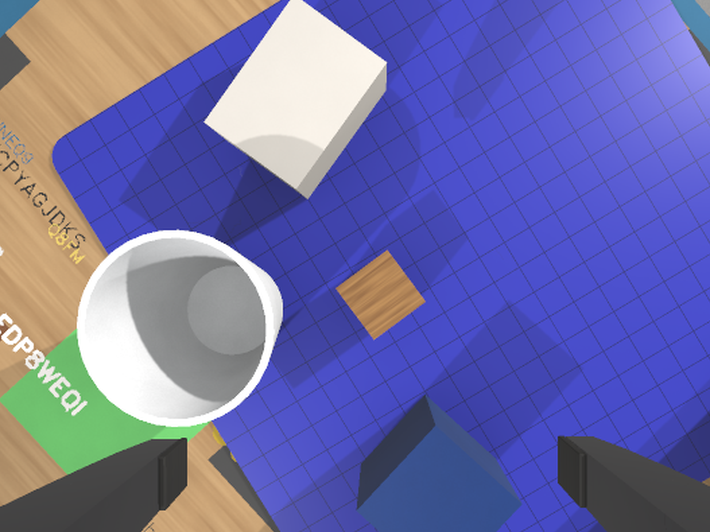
Using depth, how far is pixel 633,85 from the block at 380,294? Measure in cm. Just the number.
=> 17.6
please estimate depth for the cup at 178,327
Measure in cm. Just the number.
=> 26.2
Please report the distance between the lens and pixel 629,319. Measure in cm. Just the number.
=> 26.5
does the block at 380,294 exceed 40 cm in distance from the camera
(yes/no)
=> No
Give the 3D distance separating pixel 155,330 and the cup at 178,327. Measure in cm. Just the number.
=> 1.9
How far from the camera would you say pixel 155,330 is? Measure in cm. Just the number.
=> 24.3
